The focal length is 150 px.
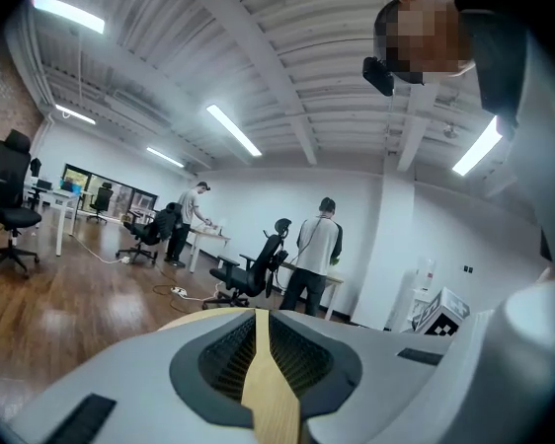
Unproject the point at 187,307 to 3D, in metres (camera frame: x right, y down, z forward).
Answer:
(-0.946, 0.902, 1.274)

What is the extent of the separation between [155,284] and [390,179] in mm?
3763

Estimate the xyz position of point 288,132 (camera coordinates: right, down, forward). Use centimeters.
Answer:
(23.2, -167.3, 261.1)

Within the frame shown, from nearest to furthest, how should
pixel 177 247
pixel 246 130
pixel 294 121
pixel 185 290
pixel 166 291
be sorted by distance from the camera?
pixel 166 291
pixel 185 290
pixel 294 121
pixel 177 247
pixel 246 130

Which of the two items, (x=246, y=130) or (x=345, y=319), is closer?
(x=345, y=319)

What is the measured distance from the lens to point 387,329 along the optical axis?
6.041 ft

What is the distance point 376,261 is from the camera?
2.057 metres

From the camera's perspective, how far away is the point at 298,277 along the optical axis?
1.453 meters

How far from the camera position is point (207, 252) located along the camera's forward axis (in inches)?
150.47

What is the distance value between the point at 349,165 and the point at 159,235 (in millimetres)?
3435

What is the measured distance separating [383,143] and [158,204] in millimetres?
6537

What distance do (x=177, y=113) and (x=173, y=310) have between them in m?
3.603

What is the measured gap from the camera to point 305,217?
9.372 ft

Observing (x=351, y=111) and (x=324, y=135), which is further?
(x=324, y=135)

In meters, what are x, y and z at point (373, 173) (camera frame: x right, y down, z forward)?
(1.707, -0.877, 2.405)

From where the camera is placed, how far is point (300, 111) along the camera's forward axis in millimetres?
1905

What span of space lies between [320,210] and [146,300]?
2048mm

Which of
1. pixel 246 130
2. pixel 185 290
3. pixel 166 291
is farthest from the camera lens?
pixel 246 130

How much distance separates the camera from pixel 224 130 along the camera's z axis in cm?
271.3

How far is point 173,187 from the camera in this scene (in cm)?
481.2

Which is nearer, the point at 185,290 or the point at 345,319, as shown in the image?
the point at 185,290

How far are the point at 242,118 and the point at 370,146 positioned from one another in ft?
7.630

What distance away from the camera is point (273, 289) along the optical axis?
277.0cm
